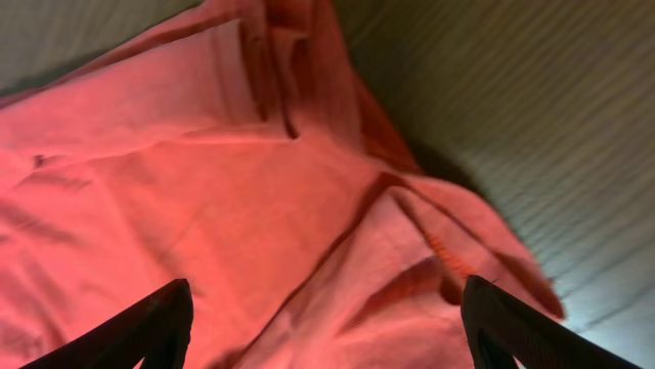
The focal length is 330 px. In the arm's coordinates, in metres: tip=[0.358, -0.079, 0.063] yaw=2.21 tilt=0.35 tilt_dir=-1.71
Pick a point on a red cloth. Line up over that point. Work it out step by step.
Red cloth: at (194, 168)
Where the gripper would land: (360, 230)
Offset right in the image ~ -0.094 m
Offset up in the image ~ 0.025 m
Image right, in the arm's axes = (cos(yaw), sin(yaw)) = (cos(2.21), sin(2.21)) = (-0.597, 0.803)
Image up, in the arm's axes = (-sin(yaw), cos(yaw)) = (-0.803, -0.597)
Move = offset right * image right + offset up * image up = -0.094 * (-0.597, 0.803) + 0.025 * (-0.803, -0.597) = (0.036, -0.090) m
New position = tip + move = (0.358, -0.079) + (0.036, -0.090) = (0.394, -0.169) m
Length of the move = sqrt(0.036**2 + (-0.090)**2) = 0.097 m
Already lined up (within 0.02 m)? 0.097 >= 0.02, so no
